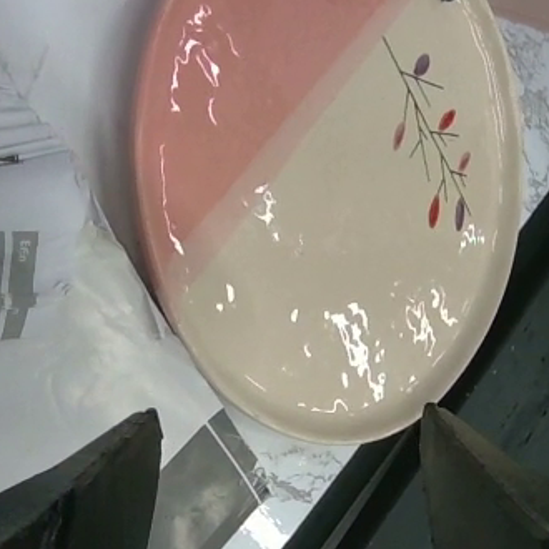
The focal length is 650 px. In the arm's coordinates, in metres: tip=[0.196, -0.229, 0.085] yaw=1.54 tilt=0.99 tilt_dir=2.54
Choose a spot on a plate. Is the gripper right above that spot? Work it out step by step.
Plate: at (326, 157)
Spot straight below the gripper: (148, 386)
Offset right in the picture ≈ 0.079 m
Offset up in the picture ≈ 0.078 m
Picture right, in the arm's axes = (cos(yaw), sin(yaw)) = (cos(1.54), sin(1.54)) = (0.031, 1.000)
Picture up, in the arm's axes = (-sin(yaw), cos(yaw)) = (-1.000, 0.031)
Move = offset right × picture right + offset up × picture up = 0.079 × (0.031, 1.000) + 0.078 × (-1.000, 0.031) = (-0.076, 0.081) m
New position = tip + move = (0.196, -0.229) + (-0.076, 0.081) = (0.120, -0.148) m
Length of the move = √((-0.076)² + 0.081²) = 0.111 m
Lined up (within 0.02 m)? 0.111 ≥ 0.02, so no
